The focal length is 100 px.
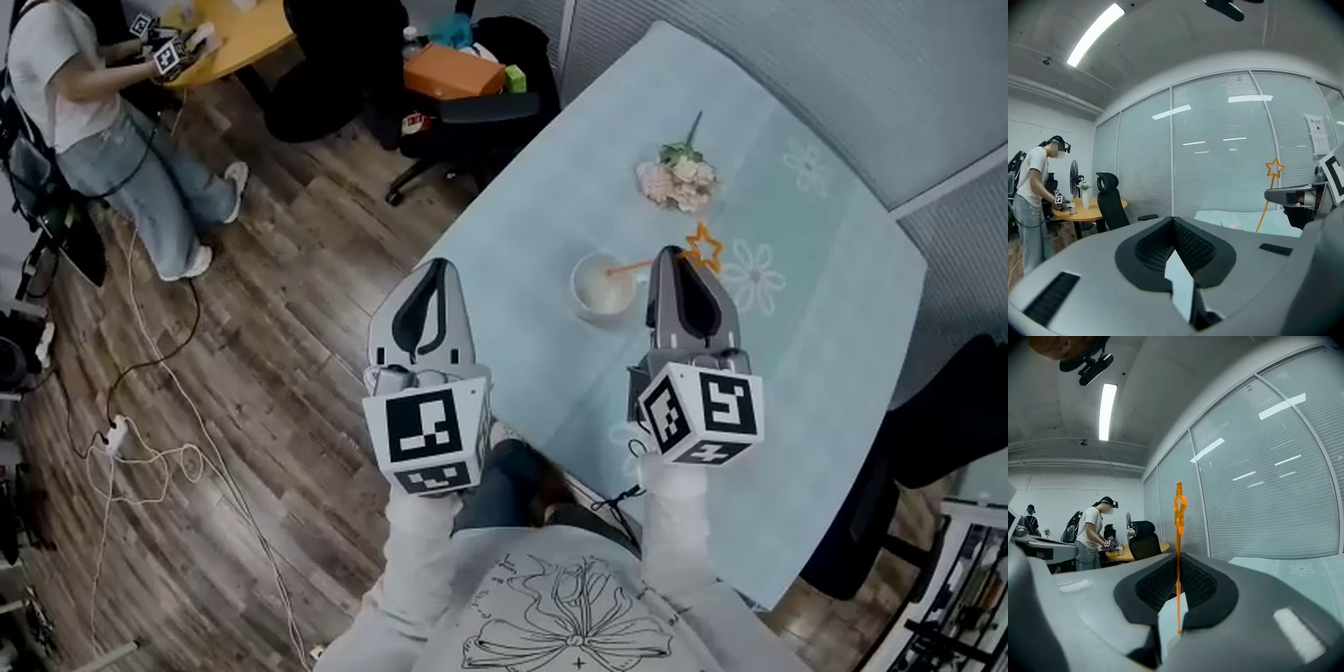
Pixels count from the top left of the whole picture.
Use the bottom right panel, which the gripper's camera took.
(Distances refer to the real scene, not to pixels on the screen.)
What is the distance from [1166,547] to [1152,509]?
1.18m

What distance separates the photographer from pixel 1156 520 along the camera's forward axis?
217.5 centimetres

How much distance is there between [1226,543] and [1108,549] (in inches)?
49.43

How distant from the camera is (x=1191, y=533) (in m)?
1.22

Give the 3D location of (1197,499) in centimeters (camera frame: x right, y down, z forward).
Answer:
(25.8, -5.0, 114.6)

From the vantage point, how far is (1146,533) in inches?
40.46

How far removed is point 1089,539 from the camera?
93.7cm

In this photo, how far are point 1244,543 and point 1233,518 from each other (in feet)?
0.75

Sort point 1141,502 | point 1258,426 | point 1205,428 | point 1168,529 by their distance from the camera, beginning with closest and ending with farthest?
point 1258,426 → point 1205,428 → point 1168,529 → point 1141,502

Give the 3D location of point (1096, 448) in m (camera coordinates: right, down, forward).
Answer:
(-2.438, -1.694, 2.358)

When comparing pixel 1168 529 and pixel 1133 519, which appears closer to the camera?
pixel 1168 529

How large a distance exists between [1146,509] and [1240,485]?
247.3 centimetres

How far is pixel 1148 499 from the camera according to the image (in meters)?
2.70

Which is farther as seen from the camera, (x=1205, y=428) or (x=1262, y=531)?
(x=1205, y=428)

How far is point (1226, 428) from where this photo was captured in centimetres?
80.6

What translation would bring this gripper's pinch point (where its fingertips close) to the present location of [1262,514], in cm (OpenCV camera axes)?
(64.2, 2.9, 48.0)

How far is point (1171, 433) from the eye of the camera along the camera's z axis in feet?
5.50

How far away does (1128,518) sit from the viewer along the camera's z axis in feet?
7.67

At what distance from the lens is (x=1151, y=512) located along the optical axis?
2.44m

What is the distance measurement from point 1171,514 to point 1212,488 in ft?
2.90

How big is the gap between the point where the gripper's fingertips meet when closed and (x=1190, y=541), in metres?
1.23

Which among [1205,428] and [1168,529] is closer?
[1205,428]

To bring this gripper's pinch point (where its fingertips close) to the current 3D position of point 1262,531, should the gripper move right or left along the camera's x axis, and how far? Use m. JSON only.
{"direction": "right", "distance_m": 0.645}

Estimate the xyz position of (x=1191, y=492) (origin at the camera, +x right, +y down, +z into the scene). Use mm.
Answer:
(195, -146, 1244)

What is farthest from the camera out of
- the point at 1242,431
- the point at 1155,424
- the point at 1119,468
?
the point at 1119,468

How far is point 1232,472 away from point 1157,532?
1.88 meters

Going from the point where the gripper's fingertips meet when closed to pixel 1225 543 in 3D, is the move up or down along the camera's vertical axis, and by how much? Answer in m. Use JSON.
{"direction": "down", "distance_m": 0.321}
